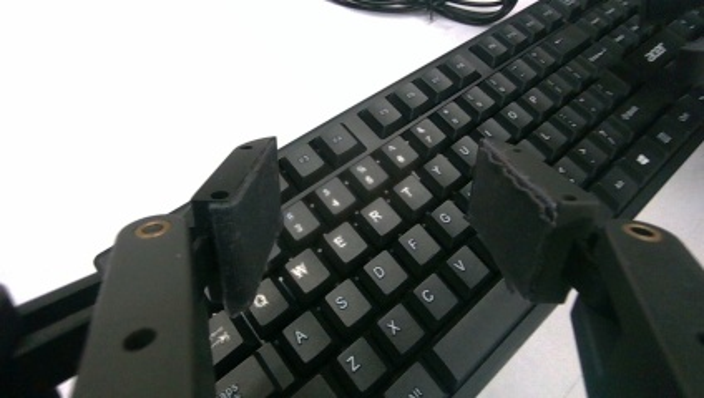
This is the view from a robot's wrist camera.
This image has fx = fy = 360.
Work out how far the spot at pixel (25,294) is from the camera's viewpoint.
Answer: 142 mm.
How far off is the spot at pixel (420,286) from whoever took this picture?
Answer: 140 mm.
How far away from the viewer does the spot at pixel (220,68) sit?
Answer: 208 mm.
From the spot at pixel (420,286), how far is the spot at pixel (220,68)?
Answer: 165 mm.
